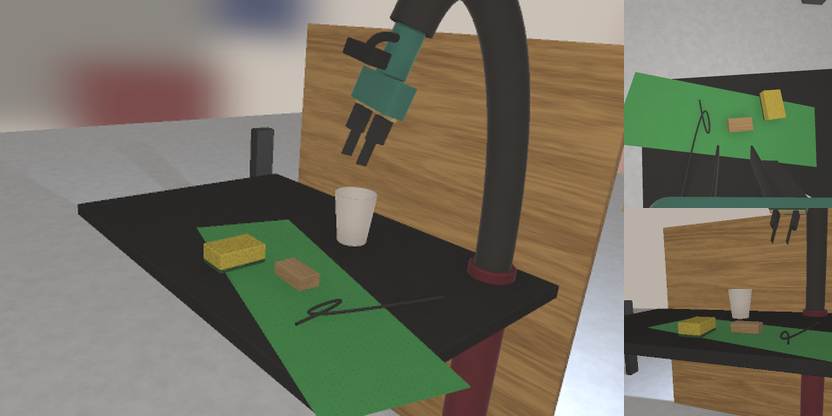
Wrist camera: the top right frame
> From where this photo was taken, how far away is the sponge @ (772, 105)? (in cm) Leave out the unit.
39.7
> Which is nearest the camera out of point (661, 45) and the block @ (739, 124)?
block @ (739, 124)
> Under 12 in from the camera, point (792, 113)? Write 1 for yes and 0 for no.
0
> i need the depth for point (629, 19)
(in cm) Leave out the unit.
102.9
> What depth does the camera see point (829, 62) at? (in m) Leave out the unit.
1.393
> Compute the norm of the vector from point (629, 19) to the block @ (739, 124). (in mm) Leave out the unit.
1378
